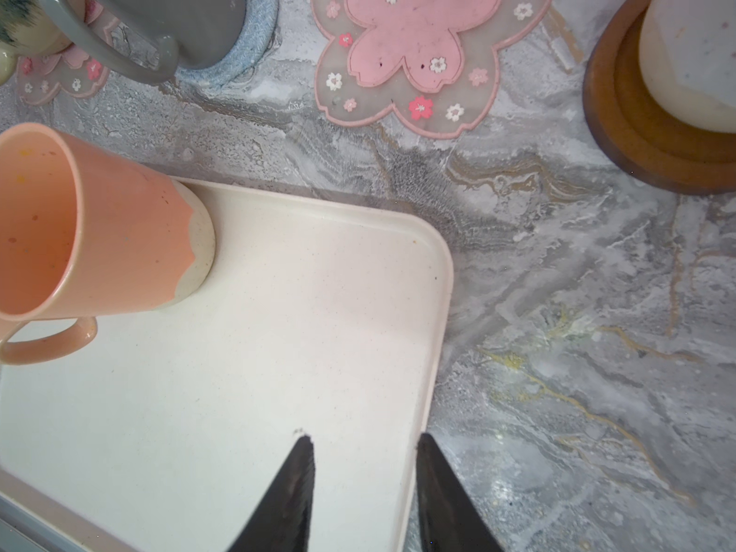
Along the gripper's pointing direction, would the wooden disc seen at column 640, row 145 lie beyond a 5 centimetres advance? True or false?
True.

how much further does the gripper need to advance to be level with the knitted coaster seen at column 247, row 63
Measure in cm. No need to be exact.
Roughly 21 centimetres.

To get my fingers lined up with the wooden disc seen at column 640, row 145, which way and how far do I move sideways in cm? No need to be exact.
Right: 14 centimetres.

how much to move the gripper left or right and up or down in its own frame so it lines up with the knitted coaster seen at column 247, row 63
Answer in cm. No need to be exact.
Left: 8 centimetres, up: 11 centimetres.

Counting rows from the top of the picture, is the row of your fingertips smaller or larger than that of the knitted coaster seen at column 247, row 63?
Larger.

